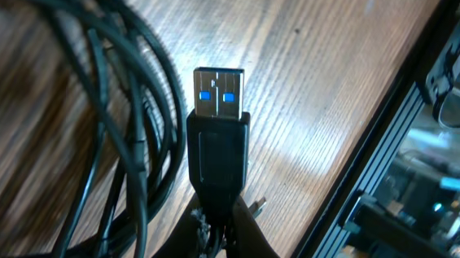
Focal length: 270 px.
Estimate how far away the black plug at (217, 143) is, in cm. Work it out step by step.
True span ≈ 1.8 cm
Endpoints: (187, 142), (247, 145)
Span in the image = √((247 − 187)² + (145 − 142)²) = 60 px
Distance from the camera = focal length × true span / span in the image = 270 × 1.8 / 60 = 8.1 cm
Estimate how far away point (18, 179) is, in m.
0.116
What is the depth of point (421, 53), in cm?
28.6
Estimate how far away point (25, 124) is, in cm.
11.1
